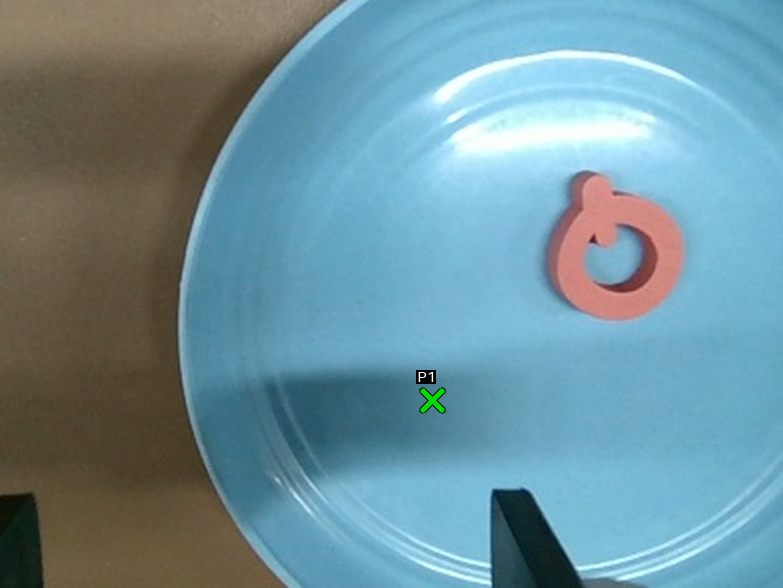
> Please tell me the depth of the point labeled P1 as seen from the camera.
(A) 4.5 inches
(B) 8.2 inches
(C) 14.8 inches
B
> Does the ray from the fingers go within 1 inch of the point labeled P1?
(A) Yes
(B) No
B
